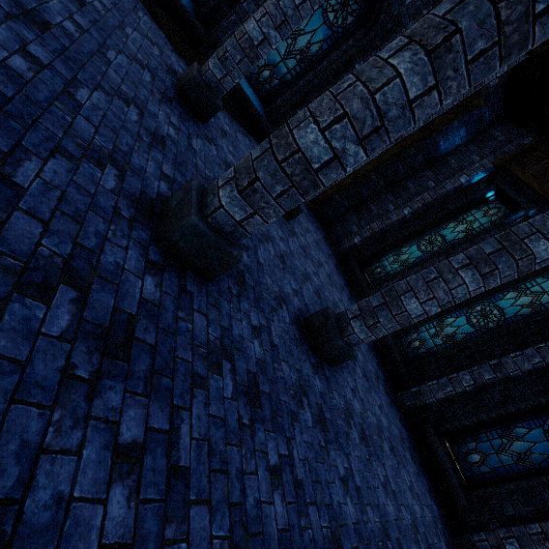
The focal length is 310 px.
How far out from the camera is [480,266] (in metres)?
4.22

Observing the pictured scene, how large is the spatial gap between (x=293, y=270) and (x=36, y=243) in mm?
4800

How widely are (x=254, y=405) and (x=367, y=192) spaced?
11155 mm

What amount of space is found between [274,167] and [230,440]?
2.23m

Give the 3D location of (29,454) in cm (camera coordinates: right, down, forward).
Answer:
(-110, 81, 133)

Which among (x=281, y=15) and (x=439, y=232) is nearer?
(x=281, y=15)

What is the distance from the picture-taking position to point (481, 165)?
10500mm

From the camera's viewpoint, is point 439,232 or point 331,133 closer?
point 331,133

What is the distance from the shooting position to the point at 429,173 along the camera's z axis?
38.1 feet

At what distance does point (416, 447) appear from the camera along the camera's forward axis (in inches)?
303

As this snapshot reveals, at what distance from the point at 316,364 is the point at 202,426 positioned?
283 cm

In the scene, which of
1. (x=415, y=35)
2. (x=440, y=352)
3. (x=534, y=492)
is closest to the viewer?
(x=415, y=35)

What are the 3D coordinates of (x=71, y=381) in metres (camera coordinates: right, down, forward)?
(-1.11, 0.58, 1.63)

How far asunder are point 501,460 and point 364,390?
3.71 m

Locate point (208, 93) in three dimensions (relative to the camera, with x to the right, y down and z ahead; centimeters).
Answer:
(-119, -321, 554)

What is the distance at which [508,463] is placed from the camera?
6899 mm

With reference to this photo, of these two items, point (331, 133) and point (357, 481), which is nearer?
point (331, 133)

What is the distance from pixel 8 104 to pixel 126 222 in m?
1.11

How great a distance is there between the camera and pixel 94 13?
4268mm

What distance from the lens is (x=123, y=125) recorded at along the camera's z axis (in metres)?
3.44

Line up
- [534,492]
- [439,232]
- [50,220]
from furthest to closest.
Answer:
[439,232] > [534,492] > [50,220]

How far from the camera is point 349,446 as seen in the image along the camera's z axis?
4337 mm

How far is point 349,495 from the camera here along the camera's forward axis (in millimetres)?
3633
